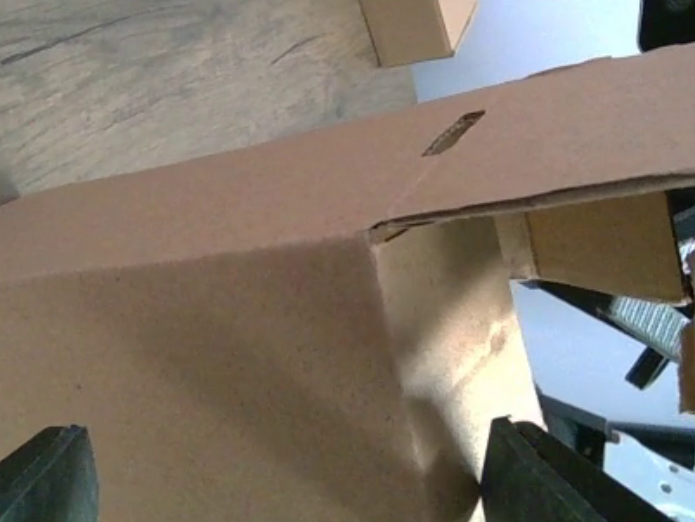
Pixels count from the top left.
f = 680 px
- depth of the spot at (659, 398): 73.8 cm.
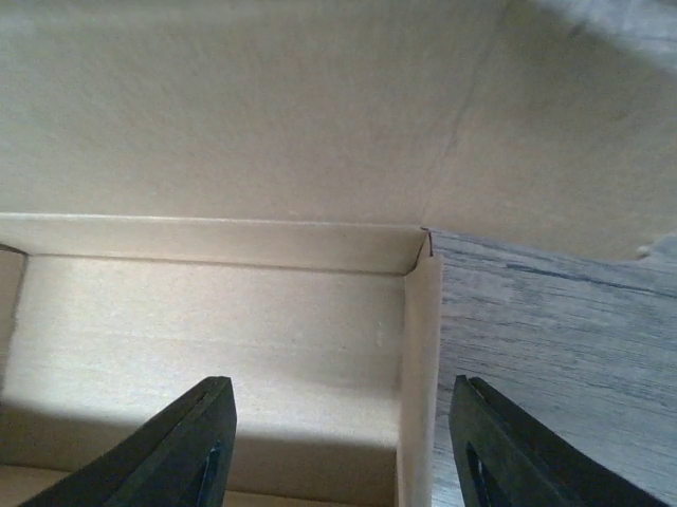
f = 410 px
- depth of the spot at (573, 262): 16.5 cm.
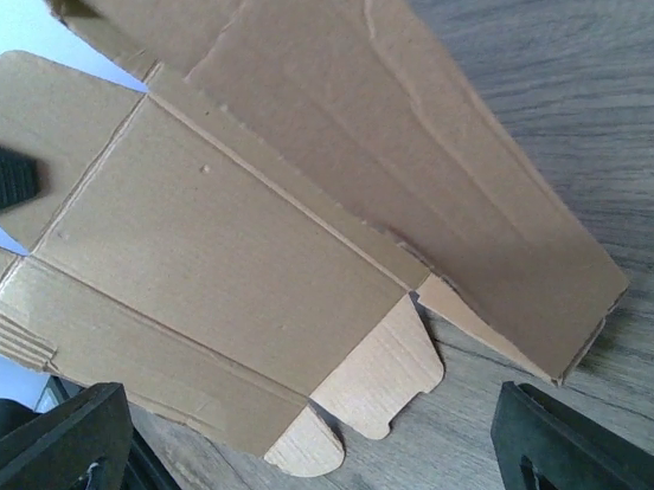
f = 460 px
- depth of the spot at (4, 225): 18.2 cm.
